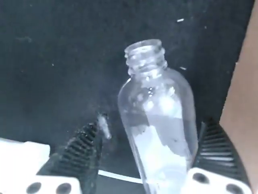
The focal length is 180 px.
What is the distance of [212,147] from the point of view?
0.294 feet

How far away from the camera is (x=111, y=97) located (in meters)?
0.130

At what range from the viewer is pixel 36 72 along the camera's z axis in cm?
12.3

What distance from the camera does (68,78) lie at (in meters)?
0.124

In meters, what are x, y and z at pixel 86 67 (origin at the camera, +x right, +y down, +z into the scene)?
(-0.026, -0.018, 0.120)

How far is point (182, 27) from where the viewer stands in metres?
0.108

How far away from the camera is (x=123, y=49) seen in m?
0.114

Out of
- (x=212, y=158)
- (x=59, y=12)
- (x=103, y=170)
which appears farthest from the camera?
(x=103, y=170)

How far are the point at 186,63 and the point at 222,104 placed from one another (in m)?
0.041

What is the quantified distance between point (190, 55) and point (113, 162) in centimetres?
10.5

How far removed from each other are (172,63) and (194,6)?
34 millimetres

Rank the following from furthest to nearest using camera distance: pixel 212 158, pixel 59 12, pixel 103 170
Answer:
pixel 103 170 > pixel 59 12 > pixel 212 158

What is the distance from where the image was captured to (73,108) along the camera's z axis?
0.442ft

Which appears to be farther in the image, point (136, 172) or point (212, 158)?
point (136, 172)

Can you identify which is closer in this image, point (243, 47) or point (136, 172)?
point (243, 47)

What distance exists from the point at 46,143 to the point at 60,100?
0.044m

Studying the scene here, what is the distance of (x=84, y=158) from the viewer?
0.093 m

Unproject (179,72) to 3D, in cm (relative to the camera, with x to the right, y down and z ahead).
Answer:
(3.5, -1.5, 11.9)

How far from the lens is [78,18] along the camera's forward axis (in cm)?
10.7

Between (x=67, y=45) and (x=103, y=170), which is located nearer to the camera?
(x=67, y=45)

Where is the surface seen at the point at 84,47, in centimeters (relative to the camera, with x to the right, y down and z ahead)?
(-2.6, -3.0, 11.4)

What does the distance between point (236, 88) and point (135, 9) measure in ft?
0.269

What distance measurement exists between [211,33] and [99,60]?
0.228 ft
